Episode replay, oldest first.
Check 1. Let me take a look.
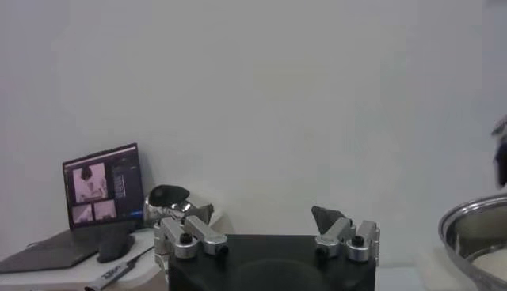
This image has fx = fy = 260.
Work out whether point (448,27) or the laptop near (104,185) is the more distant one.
the laptop near (104,185)
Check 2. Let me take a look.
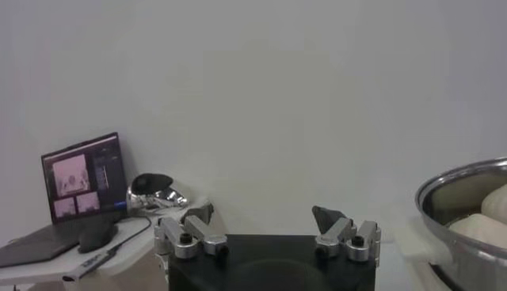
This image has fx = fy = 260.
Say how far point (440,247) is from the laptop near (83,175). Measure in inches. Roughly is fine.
around 39 inches
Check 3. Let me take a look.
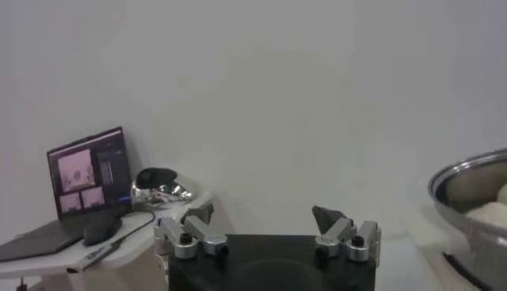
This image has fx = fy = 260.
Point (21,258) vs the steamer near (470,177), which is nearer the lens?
the steamer near (470,177)
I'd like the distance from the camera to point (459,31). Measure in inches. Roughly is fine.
around 21 inches
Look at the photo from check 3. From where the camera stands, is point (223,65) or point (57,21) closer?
point (223,65)
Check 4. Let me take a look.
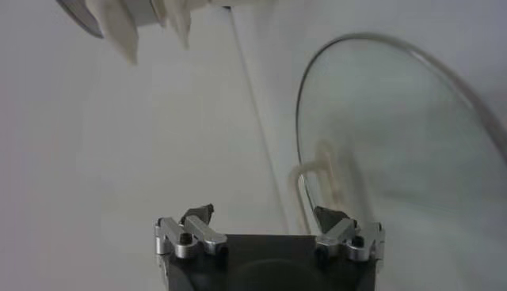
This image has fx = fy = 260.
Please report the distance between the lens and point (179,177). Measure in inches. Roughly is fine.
around 23 inches
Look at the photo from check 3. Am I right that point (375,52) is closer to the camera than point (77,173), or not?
yes
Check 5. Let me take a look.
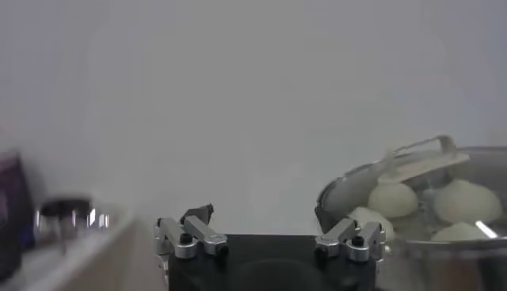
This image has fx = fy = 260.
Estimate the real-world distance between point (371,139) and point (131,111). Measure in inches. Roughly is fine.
around 21 inches
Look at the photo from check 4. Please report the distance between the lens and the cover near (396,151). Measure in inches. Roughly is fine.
around 8 inches
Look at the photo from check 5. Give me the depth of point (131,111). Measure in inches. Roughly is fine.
around 22 inches
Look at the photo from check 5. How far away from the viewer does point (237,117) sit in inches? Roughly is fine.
around 22 inches
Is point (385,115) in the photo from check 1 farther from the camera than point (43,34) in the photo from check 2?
no
